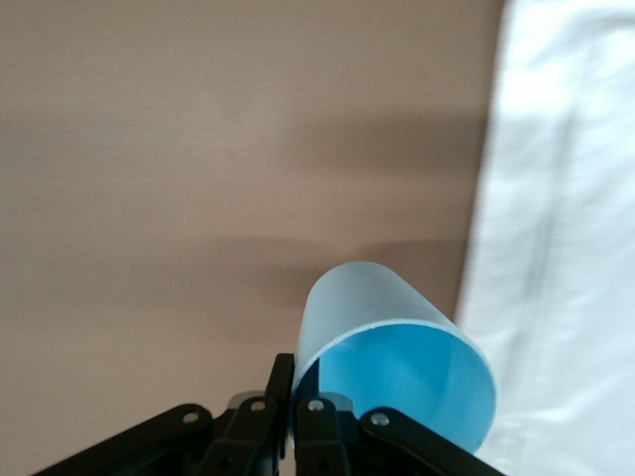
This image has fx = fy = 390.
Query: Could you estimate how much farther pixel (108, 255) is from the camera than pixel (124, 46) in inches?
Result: 1.3
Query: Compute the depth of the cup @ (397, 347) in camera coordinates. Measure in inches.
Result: 8.5
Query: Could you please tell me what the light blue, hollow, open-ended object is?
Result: A cup
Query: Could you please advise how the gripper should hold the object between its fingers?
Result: Gently, by its thin wall
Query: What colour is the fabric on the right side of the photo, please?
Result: White
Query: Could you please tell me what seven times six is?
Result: Seven times six is forty-two.
